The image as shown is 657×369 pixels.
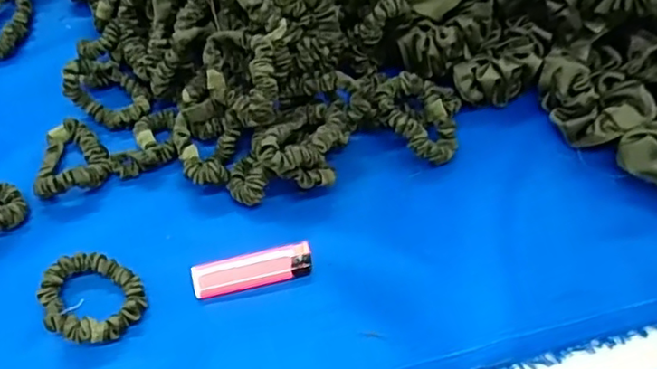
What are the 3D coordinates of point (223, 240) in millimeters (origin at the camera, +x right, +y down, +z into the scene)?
(-74, 39, 420)

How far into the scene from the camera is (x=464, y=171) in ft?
1.56

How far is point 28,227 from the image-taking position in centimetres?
41.4

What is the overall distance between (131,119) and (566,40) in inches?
13.30

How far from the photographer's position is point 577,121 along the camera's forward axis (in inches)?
18.97

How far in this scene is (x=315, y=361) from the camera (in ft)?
1.23

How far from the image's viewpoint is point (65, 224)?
0.42m

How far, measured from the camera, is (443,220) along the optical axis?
447 millimetres

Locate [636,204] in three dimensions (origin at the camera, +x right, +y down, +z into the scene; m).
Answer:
(0.212, 0.016, 0.459)

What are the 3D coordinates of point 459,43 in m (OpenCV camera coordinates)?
(0.098, -0.107, 0.497)

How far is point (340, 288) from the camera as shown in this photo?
1.331 feet

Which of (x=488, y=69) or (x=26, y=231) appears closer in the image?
(x=26, y=231)

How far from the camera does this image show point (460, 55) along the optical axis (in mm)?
500

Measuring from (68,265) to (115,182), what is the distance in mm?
89

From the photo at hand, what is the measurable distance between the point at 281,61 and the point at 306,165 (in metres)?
0.08

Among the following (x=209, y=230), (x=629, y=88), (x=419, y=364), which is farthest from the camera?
(x=629, y=88)

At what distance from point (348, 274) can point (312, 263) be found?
0.03m

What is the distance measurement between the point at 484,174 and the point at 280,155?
0.535 feet

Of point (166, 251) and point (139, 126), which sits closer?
point (166, 251)

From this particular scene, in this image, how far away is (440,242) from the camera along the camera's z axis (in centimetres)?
43.5

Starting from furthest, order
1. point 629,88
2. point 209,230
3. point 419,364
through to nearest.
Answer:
1. point 629,88
2. point 209,230
3. point 419,364

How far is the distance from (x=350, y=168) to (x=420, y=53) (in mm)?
109

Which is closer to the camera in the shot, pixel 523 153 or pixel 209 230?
pixel 209 230
